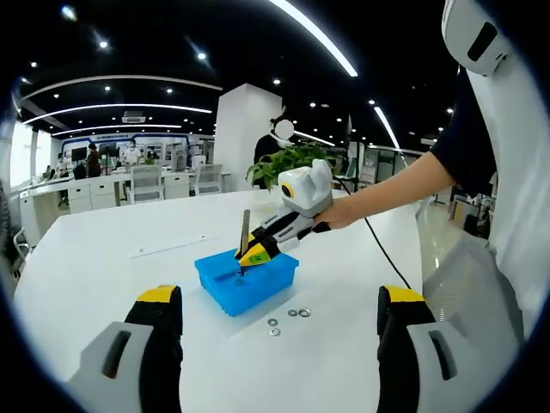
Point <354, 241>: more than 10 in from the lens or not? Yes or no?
Yes

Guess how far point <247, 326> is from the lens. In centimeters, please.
Its depth is about 22.8 cm.

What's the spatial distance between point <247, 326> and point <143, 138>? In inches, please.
Around 255.5 in, point to point.

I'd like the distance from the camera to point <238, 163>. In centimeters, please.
Approximately 321.9 cm.

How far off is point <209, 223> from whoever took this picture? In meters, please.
About 0.643 m from the camera.

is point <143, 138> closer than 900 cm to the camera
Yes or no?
Yes

